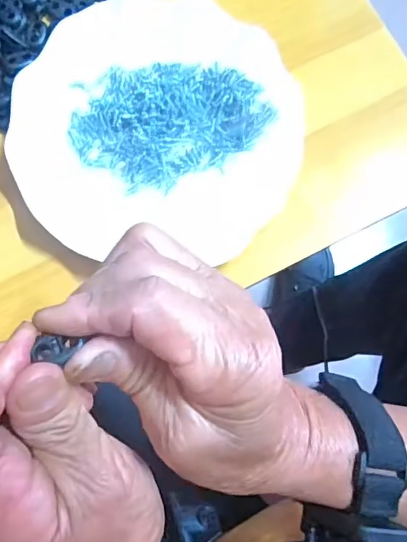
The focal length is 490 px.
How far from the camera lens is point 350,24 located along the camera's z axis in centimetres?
35.5

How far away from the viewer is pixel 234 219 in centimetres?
30.9

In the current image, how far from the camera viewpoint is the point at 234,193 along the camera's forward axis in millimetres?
316

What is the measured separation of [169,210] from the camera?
12.43 inches

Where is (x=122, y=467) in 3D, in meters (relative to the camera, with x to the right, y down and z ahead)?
(-0.030, 0.072, 0.177)

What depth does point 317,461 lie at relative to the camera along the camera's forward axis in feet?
0.665

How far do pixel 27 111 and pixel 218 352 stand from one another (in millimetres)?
237

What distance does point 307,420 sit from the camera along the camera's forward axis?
21.0cm

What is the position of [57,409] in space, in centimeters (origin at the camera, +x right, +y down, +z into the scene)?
(-5.2, 4.9, 16.9)

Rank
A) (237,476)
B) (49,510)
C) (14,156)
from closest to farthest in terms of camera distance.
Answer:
(49,510)
(237,476)
(14,156)

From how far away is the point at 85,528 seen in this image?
6.37 inches

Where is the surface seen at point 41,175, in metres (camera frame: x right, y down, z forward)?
(-0.104, -0.062, 0.310)

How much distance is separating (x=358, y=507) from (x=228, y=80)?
26.2 cm

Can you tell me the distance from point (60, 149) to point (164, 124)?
7.1 cm

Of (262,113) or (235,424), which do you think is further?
(262,113)

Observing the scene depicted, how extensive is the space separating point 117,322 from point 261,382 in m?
0.051

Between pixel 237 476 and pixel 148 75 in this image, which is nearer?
pixel 237 476

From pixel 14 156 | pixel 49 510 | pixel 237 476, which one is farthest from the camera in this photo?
pixel 14 156

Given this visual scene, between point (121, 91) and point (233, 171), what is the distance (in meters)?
0.095

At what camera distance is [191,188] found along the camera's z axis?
0.320 metres

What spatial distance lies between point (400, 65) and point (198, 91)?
146 mm

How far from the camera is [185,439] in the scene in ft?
0.545
